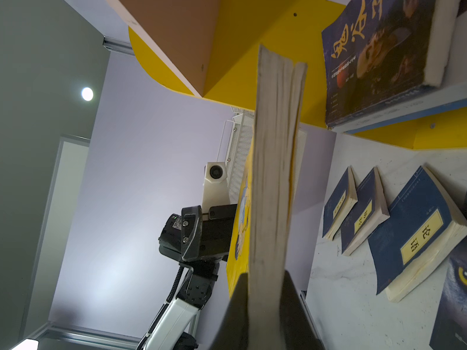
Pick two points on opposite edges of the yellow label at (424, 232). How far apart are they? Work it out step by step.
Physical size ≈ 8.9 cm
Endpoints: (402, 258), (440, 215)
Size in the image = √((440 - 402)² + (258 - 215)²) = 57 px
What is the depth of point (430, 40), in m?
0.139
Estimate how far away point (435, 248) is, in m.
0.262
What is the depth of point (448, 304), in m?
0.249
